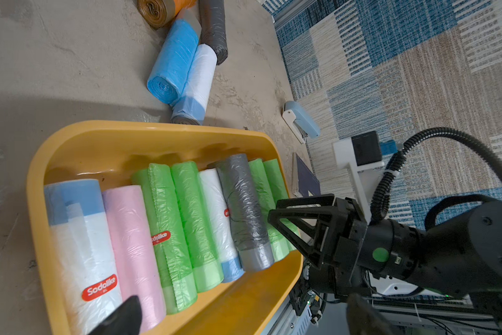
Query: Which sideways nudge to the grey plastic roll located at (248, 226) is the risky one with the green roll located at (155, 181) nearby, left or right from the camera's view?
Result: left
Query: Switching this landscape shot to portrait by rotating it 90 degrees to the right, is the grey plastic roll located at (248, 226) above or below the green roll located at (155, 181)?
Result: below
